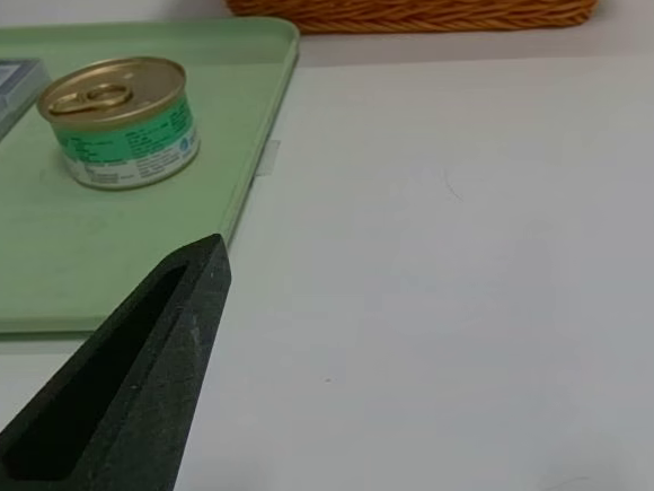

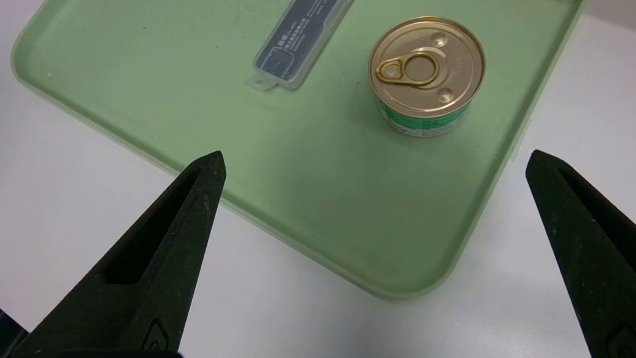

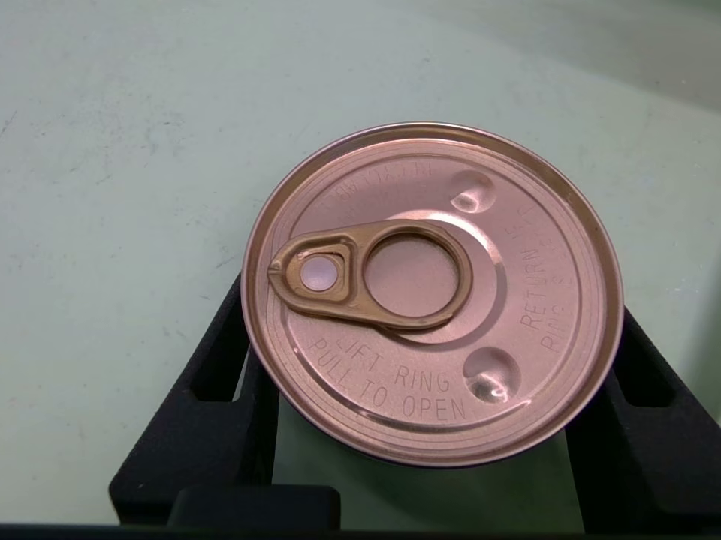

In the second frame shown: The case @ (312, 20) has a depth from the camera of 11 in.
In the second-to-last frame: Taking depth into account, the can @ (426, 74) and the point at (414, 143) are 2 in apart.
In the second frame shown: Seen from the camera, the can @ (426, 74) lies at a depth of 9 in.
